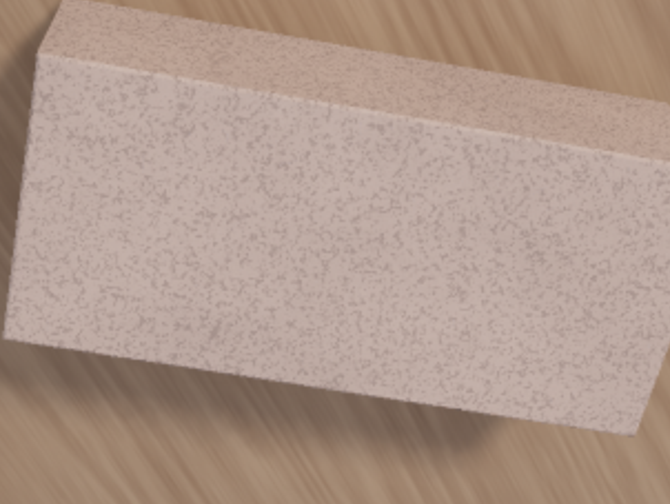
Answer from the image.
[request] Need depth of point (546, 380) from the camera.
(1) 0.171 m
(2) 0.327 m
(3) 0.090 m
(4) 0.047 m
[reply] 2
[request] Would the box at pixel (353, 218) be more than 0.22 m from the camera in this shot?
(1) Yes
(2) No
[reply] 1
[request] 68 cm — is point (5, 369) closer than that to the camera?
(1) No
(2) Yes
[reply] 2
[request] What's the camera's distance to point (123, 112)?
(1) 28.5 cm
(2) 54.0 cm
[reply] 1
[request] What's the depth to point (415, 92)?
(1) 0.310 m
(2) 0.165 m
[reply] 1
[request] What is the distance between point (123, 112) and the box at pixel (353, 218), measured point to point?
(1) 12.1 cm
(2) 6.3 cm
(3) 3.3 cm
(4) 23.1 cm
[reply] 2
